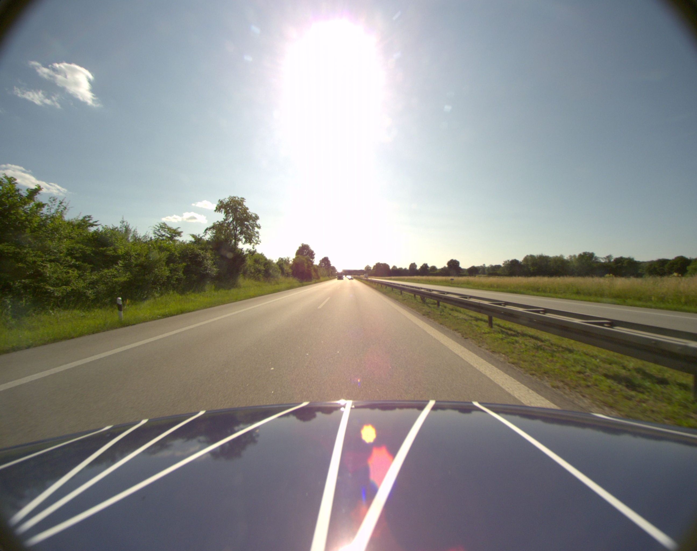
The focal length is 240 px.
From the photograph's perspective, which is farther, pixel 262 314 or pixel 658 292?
pixel 658 292

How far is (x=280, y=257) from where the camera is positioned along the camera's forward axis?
235ft

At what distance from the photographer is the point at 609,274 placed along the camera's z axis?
66.3ft

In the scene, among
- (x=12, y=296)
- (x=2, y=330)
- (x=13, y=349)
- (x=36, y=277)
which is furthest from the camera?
(x=36, y=277)

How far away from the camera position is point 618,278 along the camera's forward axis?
19.3 meters

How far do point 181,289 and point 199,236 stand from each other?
15.8 m

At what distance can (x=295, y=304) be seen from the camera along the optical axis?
14.8 meters

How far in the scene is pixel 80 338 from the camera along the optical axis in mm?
7161

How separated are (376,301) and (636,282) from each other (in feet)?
62.3

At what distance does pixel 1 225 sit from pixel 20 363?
8.39 m

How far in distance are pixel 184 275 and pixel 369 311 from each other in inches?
623

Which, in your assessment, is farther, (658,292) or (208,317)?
(658,292)

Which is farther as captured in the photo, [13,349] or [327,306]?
[327,306]

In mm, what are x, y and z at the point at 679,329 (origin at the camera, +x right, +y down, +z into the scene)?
(10006, 1559, 7425)

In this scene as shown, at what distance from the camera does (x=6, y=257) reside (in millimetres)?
9212

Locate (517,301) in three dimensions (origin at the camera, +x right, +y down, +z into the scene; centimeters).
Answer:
(1032, 144, 1508)

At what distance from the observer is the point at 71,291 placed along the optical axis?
10122mm

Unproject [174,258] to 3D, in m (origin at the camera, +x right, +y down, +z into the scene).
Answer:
(-12.90, -1.43, 18.02)

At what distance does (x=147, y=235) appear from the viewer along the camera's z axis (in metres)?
20.8

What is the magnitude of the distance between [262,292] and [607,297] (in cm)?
2933

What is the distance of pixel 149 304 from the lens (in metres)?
13.7

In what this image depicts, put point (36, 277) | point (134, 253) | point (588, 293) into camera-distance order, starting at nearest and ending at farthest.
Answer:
1. point (36, 277)
2. point (134, 253)
3. point (588, 293)

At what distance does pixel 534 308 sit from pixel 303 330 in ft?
36.8
